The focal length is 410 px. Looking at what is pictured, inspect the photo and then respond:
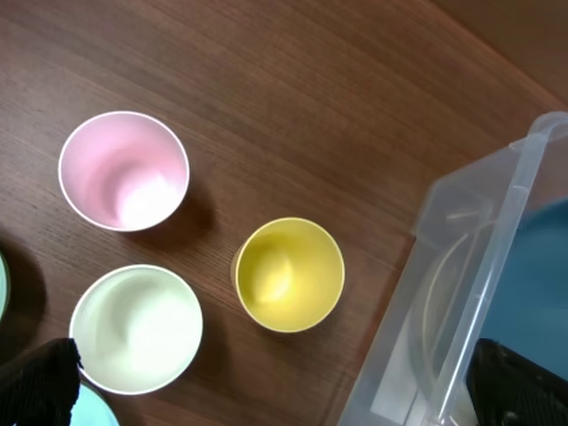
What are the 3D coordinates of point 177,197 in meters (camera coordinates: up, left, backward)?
(0.010, 0.070, -0.264)

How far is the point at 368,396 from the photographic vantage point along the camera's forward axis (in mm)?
362

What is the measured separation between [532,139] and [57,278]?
1.193ft

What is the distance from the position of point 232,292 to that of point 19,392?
0.273m

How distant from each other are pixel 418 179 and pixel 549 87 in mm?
213

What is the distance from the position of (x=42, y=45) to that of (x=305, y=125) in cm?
23.1

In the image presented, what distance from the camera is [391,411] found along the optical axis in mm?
366

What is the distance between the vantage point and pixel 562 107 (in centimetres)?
47.8

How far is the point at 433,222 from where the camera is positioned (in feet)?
1.259

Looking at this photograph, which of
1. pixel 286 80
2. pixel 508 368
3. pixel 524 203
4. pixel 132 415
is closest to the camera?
pixel 508 368

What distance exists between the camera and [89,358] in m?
0.244

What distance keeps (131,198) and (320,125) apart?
183 millimetres

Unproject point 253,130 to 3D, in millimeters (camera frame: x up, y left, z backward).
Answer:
(74, 27, -368)

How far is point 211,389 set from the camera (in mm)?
329

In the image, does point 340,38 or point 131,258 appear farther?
point 340,38

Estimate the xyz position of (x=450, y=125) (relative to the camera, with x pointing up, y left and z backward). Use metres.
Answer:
(0.091, -0.175, -0.429)

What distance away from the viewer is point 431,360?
27.5 cm

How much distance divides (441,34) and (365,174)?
18.7 cm

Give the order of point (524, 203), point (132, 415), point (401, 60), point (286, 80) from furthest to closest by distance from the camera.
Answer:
point (401, 60), point (286, 80), point (132, 415), point (524, 203)

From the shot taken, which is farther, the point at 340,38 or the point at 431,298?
the point at 340,38

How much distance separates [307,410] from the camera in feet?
1.147

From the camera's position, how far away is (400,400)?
369 mm
